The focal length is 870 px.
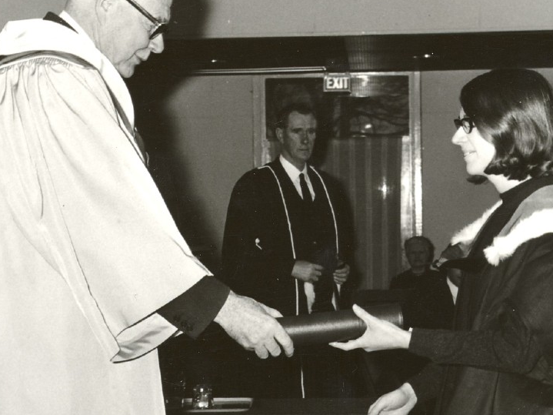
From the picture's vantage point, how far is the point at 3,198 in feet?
5.09

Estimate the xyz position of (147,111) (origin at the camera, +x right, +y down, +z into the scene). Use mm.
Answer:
(-1088, -809, 7347)

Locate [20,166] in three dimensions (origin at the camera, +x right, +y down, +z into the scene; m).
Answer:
(-0.45, -0.07, 1.53)

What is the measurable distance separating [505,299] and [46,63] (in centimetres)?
105

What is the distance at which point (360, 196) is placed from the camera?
24.0 feet

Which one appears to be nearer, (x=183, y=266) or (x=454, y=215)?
(x=183, y=266)

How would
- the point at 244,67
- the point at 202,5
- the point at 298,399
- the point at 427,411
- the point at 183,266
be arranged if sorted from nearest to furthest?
the point at 183,266 → the point at 298,399 → the point at 427,411 → the point at 202,5 → the point at 244,67

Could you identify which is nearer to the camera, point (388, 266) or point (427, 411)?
point (427, 411)

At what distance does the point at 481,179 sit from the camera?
7.04 feet

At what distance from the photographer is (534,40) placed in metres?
5.33

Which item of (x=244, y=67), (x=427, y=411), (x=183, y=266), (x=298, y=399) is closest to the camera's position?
(x=183, y=266)

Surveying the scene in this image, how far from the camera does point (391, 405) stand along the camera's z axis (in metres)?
2.08

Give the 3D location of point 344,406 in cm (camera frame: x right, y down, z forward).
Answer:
(25, 74, 324)

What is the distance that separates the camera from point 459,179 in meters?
7.19

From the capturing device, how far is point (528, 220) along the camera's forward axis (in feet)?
6.20

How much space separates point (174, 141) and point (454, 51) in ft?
8.32

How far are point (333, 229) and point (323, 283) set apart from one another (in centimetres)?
37

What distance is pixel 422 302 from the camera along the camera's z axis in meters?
6.21

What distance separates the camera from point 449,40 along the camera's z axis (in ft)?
17.5

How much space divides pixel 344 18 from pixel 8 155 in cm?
361

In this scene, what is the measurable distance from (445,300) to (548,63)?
77.9 inches

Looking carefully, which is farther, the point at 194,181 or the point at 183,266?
the point at 194,181

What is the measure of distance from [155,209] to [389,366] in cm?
419
